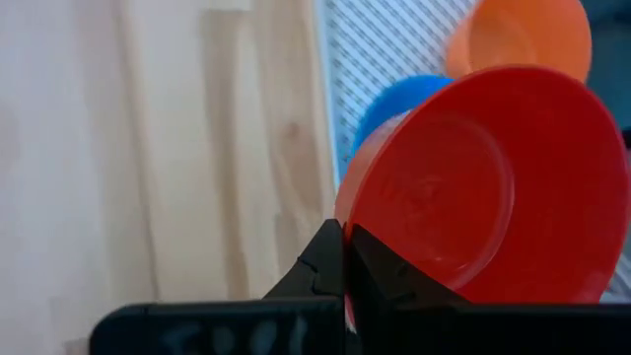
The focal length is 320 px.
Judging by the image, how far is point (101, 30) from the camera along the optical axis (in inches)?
9.07

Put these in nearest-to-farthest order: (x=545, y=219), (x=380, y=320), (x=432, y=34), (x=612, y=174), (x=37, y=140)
(x=380, y=320) < (x=612, y=174) < (x=545, y=219) < (x=37, y=140) < (x=432, y=34)

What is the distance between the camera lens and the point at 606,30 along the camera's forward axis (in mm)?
324

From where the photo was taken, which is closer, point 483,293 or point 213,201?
point 483,293

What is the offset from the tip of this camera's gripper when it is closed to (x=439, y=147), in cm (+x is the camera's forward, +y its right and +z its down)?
(3.8, 4.6, -3.5)

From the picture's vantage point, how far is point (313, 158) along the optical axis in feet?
0.899

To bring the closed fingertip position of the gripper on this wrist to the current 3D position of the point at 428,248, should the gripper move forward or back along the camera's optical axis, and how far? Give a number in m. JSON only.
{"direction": "forward", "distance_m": 0.045}

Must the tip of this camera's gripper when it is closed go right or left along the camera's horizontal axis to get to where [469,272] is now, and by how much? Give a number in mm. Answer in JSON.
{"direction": "right", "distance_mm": 66}

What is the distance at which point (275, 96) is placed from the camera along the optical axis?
0.861 feet

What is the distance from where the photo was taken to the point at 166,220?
0.825ft

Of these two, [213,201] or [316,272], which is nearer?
[316,272]

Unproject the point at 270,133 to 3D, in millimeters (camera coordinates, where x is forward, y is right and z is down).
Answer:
(264, -39, -40)

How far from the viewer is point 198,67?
0.247 meters

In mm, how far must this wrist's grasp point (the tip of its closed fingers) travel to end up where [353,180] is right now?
19

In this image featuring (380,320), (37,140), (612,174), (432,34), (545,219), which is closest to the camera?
(380,320)

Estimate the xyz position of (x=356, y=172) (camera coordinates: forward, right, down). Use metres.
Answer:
(0.112, 0.013, -0.003)

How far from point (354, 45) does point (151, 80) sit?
0.541ft

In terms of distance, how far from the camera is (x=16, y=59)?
220 millimetres

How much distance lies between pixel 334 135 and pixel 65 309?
24.9 centimetres

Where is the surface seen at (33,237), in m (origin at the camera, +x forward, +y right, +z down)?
(0.232, -0.209, 0.041)

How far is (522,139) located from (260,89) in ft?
0.621

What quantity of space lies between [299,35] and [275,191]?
13.1 cm

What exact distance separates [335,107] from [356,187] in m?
0.182

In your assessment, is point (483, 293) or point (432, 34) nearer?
point (483, 293)

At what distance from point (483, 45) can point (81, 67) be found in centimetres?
33.0

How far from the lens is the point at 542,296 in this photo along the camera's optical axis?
14.1 cm

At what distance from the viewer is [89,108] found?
23.3 centimetres
